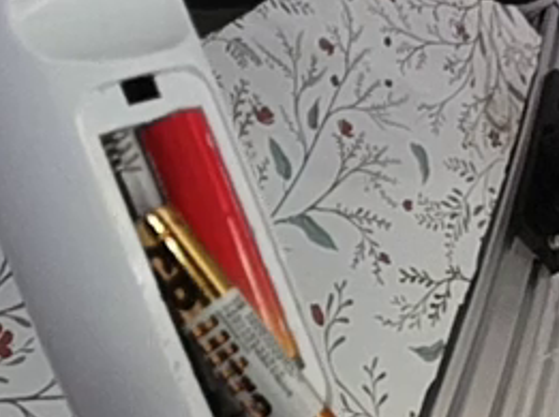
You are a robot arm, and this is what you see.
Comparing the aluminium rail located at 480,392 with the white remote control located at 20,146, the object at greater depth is the aluminium rail.
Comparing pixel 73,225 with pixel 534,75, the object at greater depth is pixel 534,75.
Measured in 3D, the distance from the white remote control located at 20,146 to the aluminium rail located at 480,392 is 35.4 centimetres.
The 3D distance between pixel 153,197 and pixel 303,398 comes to 3.6 centimetres.
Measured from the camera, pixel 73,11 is 9.6 centimetres away.
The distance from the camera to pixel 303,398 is 9.8 centimetres.
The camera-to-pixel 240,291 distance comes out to 10.8 centimetres.
